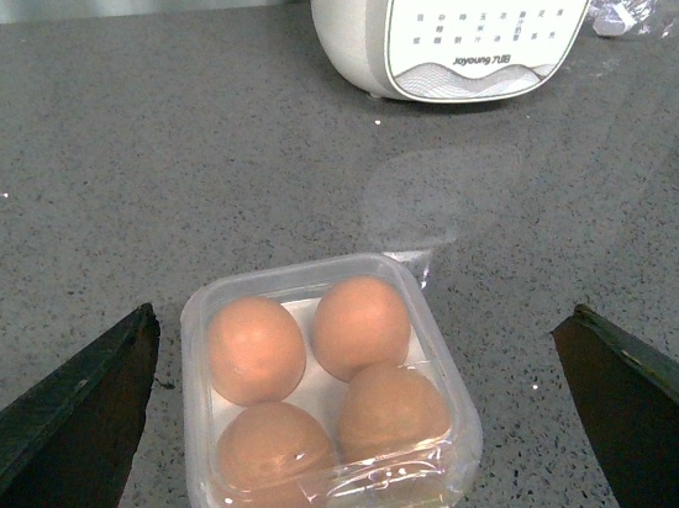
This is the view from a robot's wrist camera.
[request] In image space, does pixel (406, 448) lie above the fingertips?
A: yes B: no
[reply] B
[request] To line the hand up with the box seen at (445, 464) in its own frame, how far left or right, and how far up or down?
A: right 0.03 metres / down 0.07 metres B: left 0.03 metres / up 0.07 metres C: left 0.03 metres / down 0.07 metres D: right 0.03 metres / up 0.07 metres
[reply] A
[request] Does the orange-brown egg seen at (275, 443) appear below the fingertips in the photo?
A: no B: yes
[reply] B
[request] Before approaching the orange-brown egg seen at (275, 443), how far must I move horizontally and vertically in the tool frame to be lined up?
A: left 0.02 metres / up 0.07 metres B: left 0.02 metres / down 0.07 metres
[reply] B
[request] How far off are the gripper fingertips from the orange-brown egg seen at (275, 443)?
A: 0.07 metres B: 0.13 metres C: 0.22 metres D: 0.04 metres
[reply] A
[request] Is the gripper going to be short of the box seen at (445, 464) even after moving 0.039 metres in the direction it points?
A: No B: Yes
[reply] A
